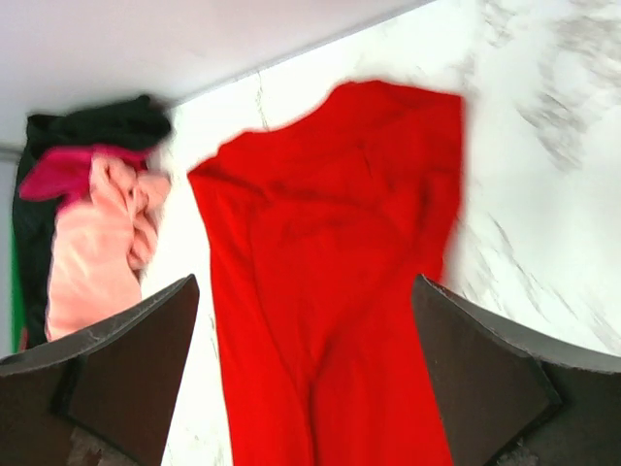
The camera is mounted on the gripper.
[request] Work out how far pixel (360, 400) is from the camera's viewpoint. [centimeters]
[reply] 29.6 cm
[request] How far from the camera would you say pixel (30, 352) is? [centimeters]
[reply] 8.0 cm
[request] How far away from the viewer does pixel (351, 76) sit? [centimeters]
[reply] 30.7 cm
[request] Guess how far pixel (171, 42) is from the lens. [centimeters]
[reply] 32.7 cm
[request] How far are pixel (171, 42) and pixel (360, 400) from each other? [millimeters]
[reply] 339 mm
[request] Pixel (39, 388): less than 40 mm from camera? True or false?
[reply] false
